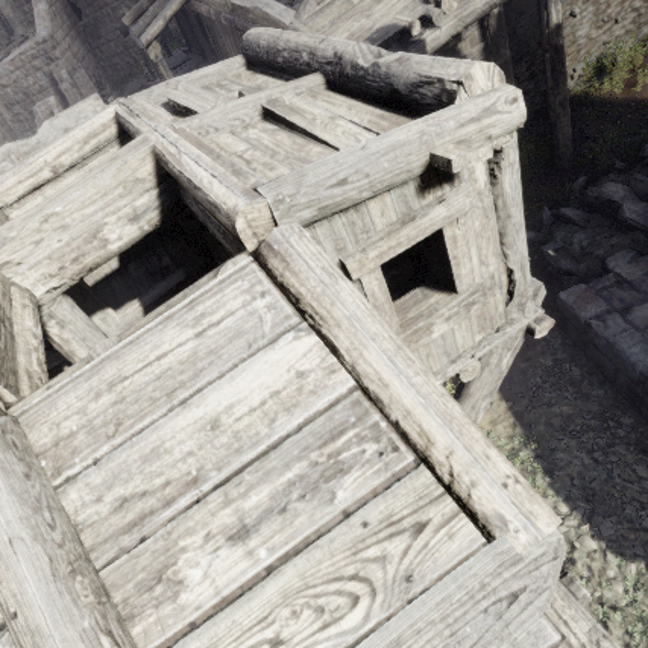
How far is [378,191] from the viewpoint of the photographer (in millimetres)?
3915

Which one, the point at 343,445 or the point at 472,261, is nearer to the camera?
the point at 343,445

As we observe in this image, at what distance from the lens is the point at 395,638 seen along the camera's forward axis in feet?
8.70

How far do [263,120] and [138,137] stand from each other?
1.38m

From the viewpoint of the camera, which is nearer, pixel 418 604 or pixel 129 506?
pixel 418 604

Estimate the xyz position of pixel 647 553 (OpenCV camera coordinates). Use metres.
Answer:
(5.21, 3.76, 8.49)

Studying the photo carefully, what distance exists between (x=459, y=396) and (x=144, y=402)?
4.62 meters

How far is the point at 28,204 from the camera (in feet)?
21.3

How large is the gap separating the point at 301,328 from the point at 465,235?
2.24 meters

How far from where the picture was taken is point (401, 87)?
4.60 m

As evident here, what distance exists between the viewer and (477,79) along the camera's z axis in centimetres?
413

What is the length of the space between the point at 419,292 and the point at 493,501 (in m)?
2.84

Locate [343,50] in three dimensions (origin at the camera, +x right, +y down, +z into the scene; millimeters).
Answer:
(182, -2904, 5304)

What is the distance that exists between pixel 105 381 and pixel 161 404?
44cm

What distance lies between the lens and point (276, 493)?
9.57ft

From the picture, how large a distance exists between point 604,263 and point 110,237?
10126 millimetres

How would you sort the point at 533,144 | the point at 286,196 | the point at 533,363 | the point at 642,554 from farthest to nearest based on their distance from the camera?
1. the point at 533,144
2. the point at 533,363
3. the point at 642,554
4. the point at 286,196

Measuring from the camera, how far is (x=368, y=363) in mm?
3108

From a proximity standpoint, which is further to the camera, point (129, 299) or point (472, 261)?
point (129, 299)

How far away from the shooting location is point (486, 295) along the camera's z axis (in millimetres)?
5341

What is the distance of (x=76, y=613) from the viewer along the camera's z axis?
8.12 ft

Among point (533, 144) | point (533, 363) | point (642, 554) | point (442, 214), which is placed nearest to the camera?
point (442, 214)

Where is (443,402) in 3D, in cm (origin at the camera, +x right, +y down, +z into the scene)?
(71, 48, 302)
